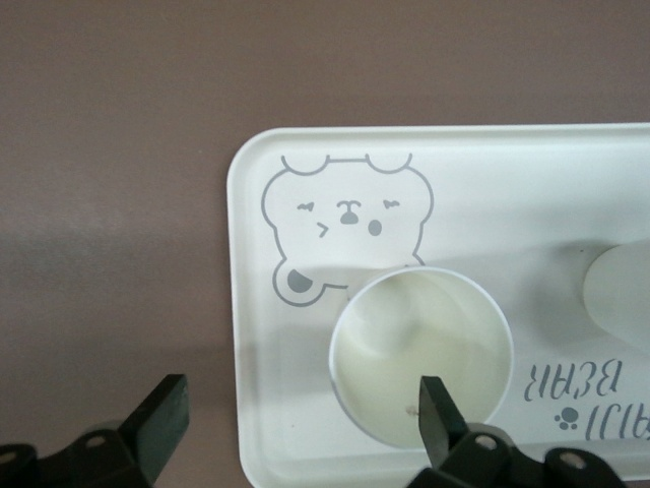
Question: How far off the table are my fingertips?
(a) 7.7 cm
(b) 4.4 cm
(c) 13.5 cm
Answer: a

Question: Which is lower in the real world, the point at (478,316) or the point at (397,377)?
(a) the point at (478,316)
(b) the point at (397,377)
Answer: b

